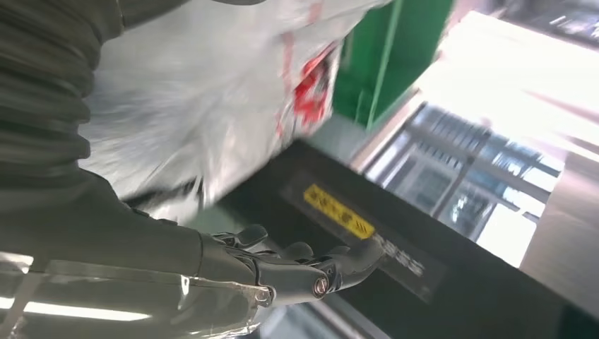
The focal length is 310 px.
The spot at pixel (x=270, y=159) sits 387mm from the camera.
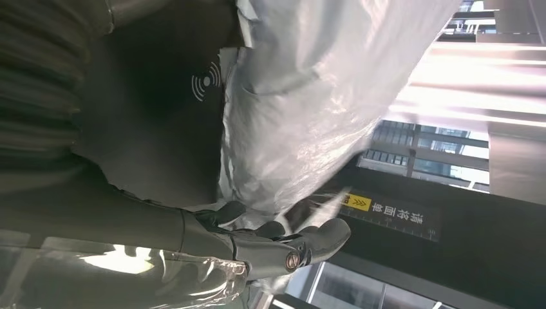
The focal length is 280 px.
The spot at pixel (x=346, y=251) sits 311mm from the camera.
